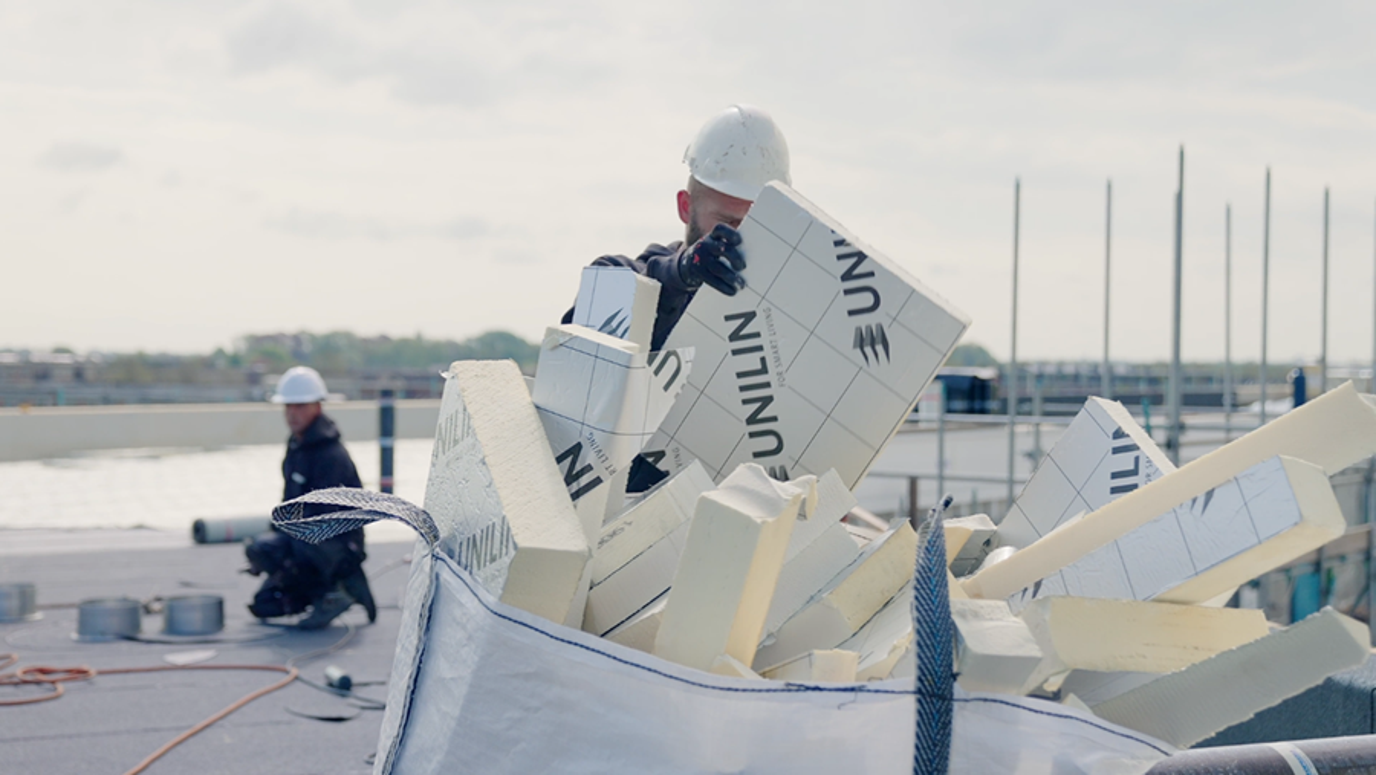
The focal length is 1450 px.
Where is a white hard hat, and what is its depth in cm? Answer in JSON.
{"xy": [739, 153], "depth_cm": 352.2}
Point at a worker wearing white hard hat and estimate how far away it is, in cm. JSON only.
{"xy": [708, 225], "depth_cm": 360.0}
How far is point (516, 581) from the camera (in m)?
2.236
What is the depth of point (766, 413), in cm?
308.8
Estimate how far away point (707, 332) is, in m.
3.129
